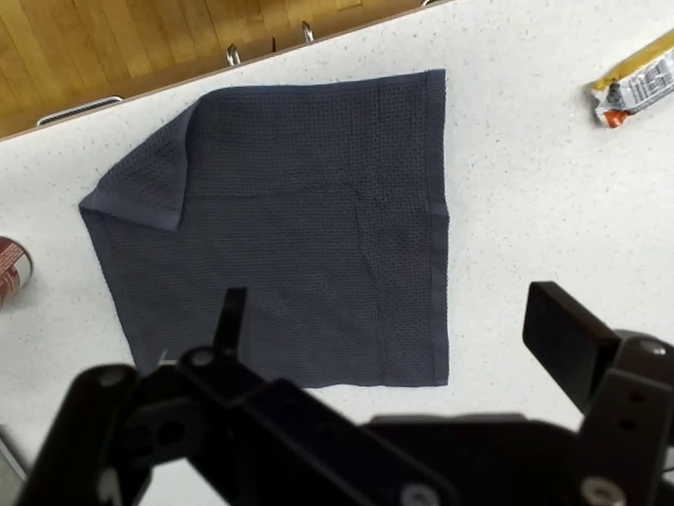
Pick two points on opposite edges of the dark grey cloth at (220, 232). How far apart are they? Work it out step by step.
Physical size ~ 34.7 cm
Edge pixels: (90, 235), (448, 227)
Size in the image = sqrt((448 - 90)**2 + (235 - 227)**2) = 358 px
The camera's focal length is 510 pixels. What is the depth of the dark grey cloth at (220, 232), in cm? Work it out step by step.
Distance from the camera = focal length * physical size / size in the image = 510 * 34.7 / 358 = 49.4 cm
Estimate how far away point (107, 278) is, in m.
0.519
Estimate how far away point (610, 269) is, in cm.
53.1
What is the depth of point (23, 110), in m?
1.280
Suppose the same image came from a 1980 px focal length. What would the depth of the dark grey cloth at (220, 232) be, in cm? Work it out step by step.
Distance from the camera = focal length * physical size / size in the image = 1980 * 34.7 / 358 = 191.9 cm
